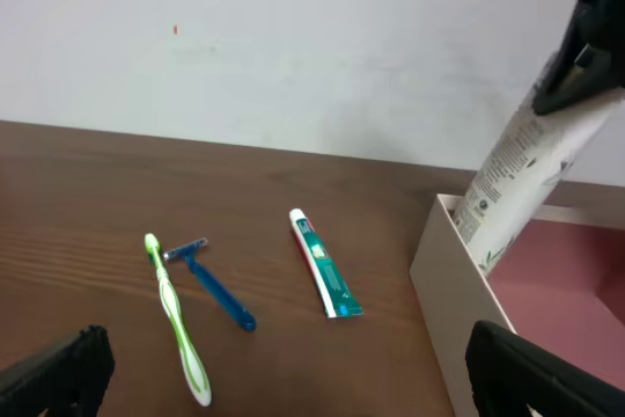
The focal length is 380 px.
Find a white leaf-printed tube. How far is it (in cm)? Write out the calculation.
Pixel: (541, 143)
Edge pixels: (499, 139), (556, 183)
Size in pixels = √((556 − 499)² + (183 − 139)²) = 72 px
Actual size ≈ 4.8 cm
Depth = focal length × actual size / size in pixels = 380 × 4.8 / 72 = 25.3 cm
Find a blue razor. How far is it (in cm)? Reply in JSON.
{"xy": [183, 253], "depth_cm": 36.9}
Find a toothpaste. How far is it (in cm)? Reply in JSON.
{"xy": [340, 305], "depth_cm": 32.1}
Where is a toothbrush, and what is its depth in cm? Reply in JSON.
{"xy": [193, 371], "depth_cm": 25.4}
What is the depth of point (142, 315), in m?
0.306
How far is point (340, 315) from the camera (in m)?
0.315
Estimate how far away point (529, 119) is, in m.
0.245
